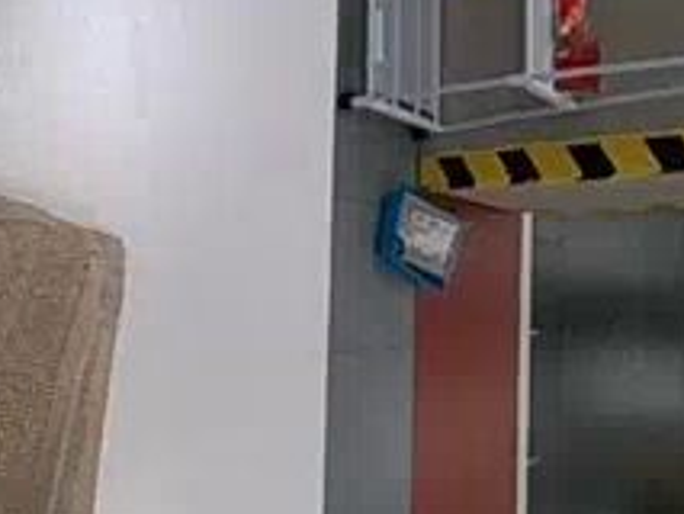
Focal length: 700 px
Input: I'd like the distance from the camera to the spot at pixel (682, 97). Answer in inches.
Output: The spot at pixel (682, 97) sits about 68.9 in away.
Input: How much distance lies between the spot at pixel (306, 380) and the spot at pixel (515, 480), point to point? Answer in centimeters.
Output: roughly 260.0 cm
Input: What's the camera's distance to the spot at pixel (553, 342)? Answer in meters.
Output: Somewhere near 3.166 m.
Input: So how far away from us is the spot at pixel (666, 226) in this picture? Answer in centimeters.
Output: It's 497.1 cm away.
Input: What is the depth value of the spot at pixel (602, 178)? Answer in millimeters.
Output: Roughly 1901 mm.
